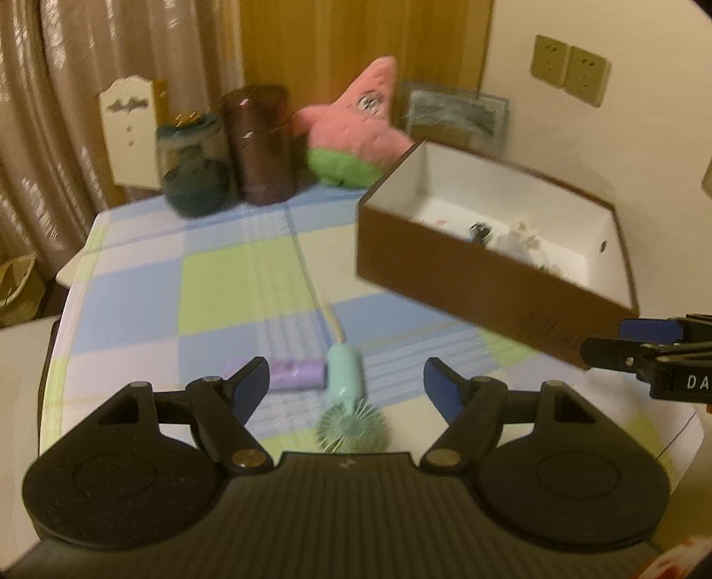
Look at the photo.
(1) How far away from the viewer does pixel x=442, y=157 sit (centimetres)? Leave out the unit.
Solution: 50.6
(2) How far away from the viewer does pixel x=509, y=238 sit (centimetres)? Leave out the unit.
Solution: 41.6
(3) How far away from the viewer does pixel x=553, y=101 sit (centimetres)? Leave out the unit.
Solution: 44.6
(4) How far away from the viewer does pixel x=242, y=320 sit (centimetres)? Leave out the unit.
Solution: 38.7
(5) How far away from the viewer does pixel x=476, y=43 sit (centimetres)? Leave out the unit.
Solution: 52.8
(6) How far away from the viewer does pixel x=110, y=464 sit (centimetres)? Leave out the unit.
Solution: 4.7
